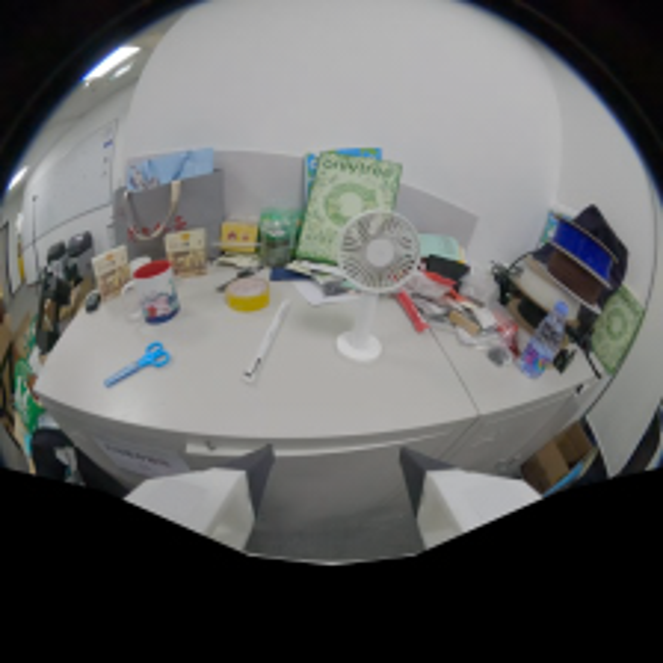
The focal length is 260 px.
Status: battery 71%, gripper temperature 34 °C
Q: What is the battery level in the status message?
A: 71%
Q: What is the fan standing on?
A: The fan is standing on the desk.
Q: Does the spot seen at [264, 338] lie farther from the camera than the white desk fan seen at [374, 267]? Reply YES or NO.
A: YES.
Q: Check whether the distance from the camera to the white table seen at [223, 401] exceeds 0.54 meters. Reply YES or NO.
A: NO.
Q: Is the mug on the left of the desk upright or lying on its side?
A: Upright
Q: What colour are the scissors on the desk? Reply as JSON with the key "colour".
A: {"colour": "blue"}
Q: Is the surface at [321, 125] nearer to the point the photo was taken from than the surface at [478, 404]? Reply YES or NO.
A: NO.
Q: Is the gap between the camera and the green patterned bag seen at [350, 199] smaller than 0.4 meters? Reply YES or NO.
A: NO.
